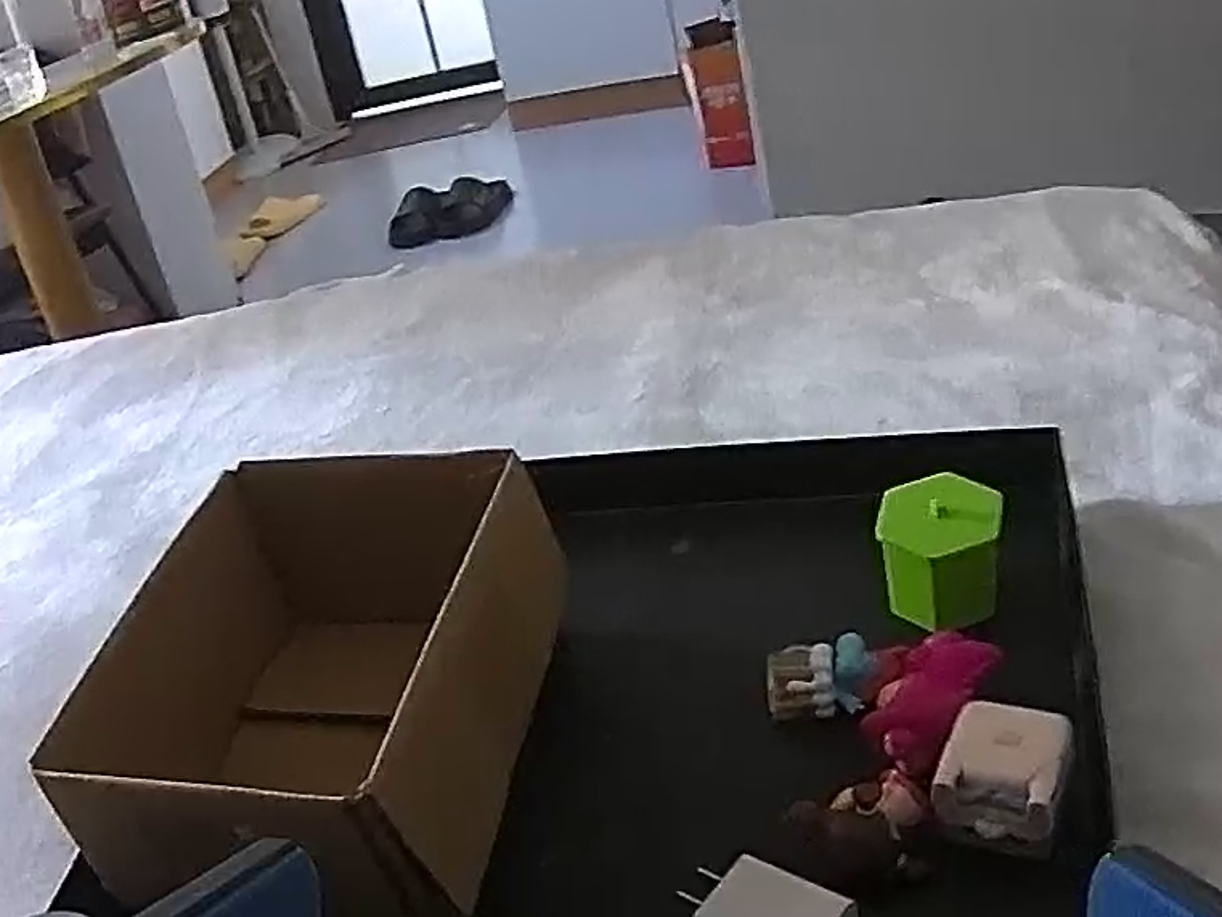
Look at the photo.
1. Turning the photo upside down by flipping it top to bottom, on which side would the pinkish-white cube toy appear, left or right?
right
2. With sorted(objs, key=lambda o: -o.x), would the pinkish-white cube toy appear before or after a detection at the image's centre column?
before
